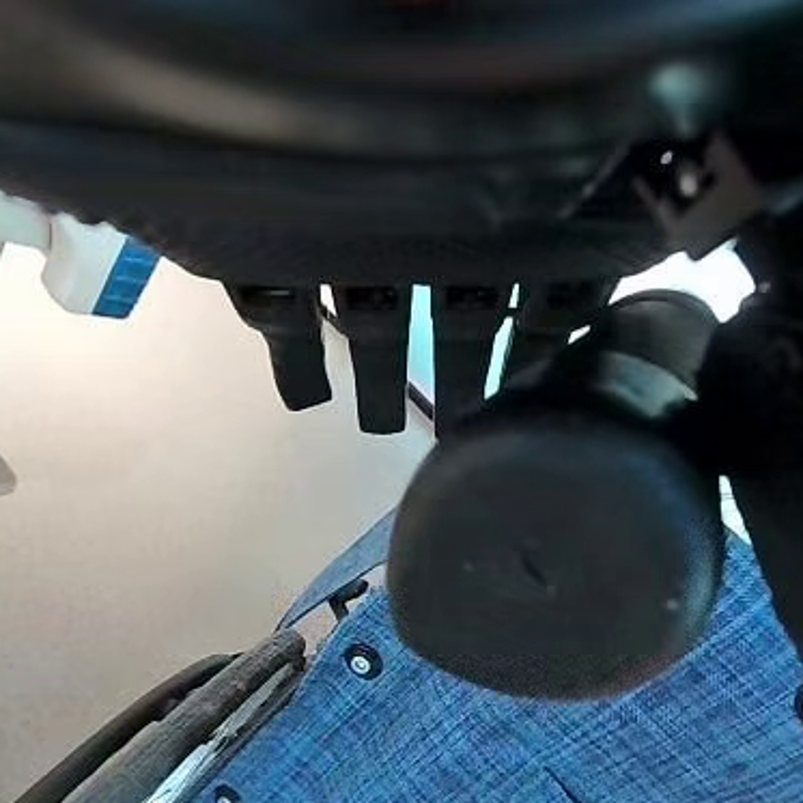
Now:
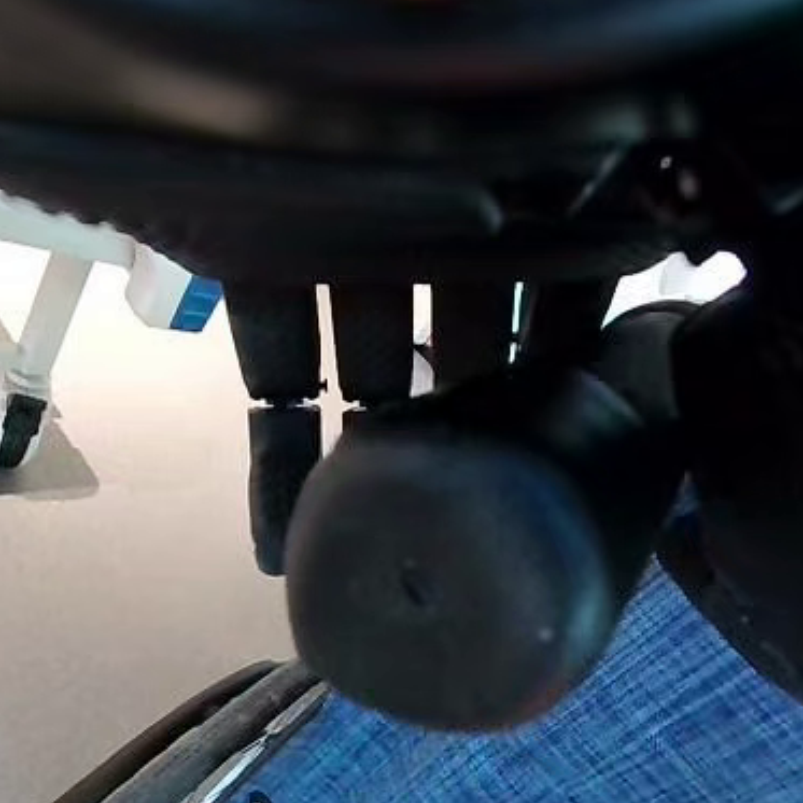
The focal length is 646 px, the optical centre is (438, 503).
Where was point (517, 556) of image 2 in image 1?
moved
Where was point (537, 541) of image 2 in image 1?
moved
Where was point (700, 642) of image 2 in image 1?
hidden
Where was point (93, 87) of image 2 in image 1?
on the gripper
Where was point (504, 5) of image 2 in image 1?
on the gripper
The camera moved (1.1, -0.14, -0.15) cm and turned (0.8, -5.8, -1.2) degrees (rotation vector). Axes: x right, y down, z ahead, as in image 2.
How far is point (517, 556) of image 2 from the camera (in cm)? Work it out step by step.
Same point in image 1: it moved, so can't triangulate
Estimated depth ≈ 6.2 cm
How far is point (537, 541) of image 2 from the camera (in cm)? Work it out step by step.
Same point in image 1: it moved, so can't triangulate
Estimated depth ≈ 6.2 cm
